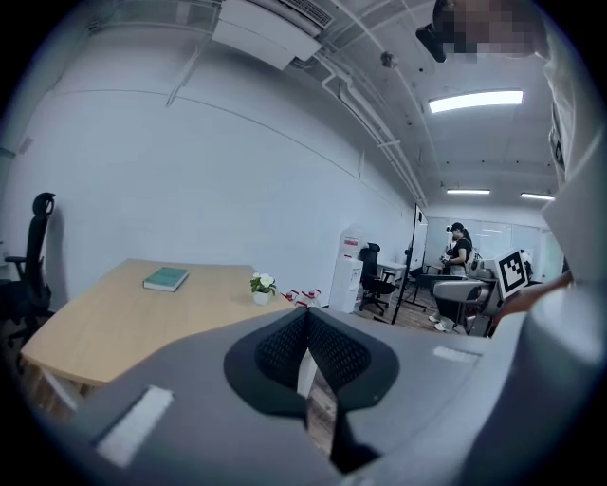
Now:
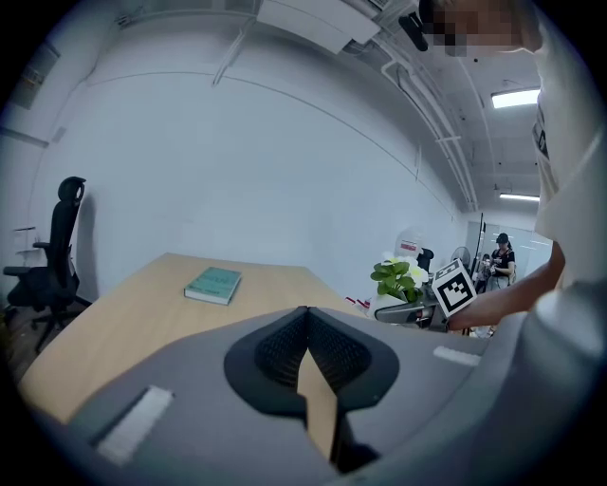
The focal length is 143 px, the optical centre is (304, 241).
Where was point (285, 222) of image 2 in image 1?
[228, 227]
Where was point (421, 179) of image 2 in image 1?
[364, 182]
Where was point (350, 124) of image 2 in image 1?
[290, 136]
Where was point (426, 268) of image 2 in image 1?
[373, 260]
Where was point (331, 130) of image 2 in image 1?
[271, 143]
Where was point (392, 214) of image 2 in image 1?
[333, 215]
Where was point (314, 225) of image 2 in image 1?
[255, 228]
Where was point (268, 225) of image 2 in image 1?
[214, 230]
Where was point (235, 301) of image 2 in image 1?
[181, 289]
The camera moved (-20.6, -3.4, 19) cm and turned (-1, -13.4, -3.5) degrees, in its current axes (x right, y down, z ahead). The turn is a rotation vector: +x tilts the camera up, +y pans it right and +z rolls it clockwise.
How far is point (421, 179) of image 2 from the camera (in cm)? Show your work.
In image 1: (364, 182)
Lens distortion: too large to triangulate
Depth ≈ 171.6 cm
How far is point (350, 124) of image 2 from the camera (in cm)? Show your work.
In image 1: (290, 136)
Lens distortion: too large to triangulate
Depth ≈ 110.1 cm
